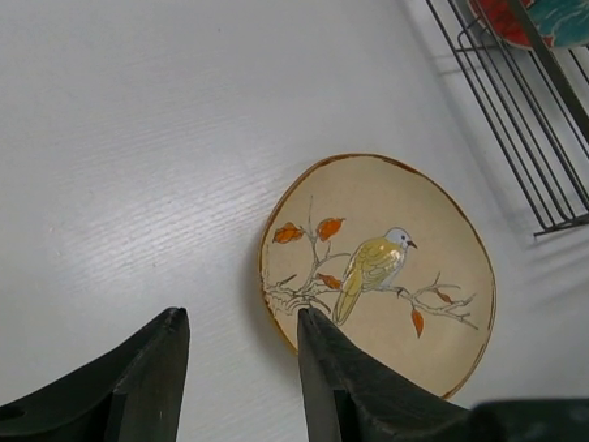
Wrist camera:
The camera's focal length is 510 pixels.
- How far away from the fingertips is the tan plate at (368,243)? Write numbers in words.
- Twenty-seven centimetres
